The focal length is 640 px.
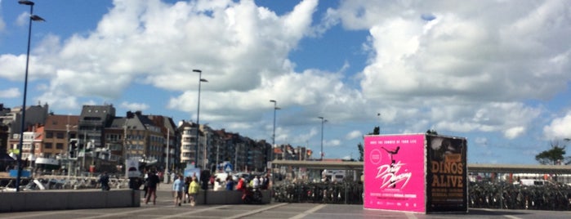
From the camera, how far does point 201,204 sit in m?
30.1

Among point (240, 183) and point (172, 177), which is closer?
point (240, 183)

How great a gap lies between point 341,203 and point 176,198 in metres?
9.35

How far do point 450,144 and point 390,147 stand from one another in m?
2.58

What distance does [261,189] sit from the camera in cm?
3456

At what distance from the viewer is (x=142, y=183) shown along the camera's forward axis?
159 feet

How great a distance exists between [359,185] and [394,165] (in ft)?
21.3

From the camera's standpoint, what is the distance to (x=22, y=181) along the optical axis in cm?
4469

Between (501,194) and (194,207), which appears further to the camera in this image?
(501,194)

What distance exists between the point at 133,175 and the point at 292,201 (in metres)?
9.08

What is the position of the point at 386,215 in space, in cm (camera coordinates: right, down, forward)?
(406, 424, 2570)

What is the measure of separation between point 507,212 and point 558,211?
14.9 feet

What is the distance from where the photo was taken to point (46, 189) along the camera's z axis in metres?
41.6

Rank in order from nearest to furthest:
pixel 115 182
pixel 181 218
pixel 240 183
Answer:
pixel 181 218 → pixel 240 183 → pixel 115 182

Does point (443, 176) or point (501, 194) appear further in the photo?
point (501, 194)

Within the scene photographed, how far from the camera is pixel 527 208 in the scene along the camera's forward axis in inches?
1297

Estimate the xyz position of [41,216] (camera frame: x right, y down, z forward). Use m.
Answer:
(-8.07, 3.52, 21.19)

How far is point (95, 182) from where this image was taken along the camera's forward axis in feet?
170

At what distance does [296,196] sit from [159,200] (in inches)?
288

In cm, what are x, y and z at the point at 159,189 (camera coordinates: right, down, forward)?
(-986, 624, 5022)

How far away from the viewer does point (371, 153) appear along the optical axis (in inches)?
1128

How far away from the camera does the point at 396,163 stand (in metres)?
27.6

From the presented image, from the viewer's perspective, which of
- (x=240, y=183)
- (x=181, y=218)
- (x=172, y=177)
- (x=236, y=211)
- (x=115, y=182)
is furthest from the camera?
(x=172, y=177)
